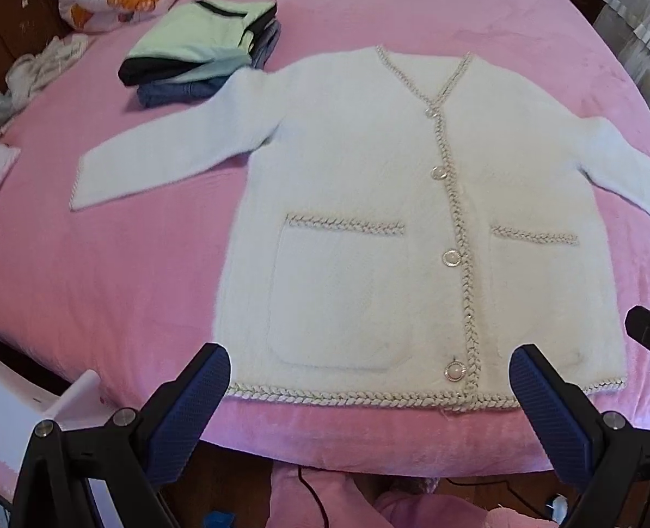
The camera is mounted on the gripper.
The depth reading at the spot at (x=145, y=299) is 41.3 centimetres.
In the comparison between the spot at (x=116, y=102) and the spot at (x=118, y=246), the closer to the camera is the spot at (x=118, y=246).
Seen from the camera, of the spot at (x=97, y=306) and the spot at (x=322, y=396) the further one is the spot at (x=97, y=306).
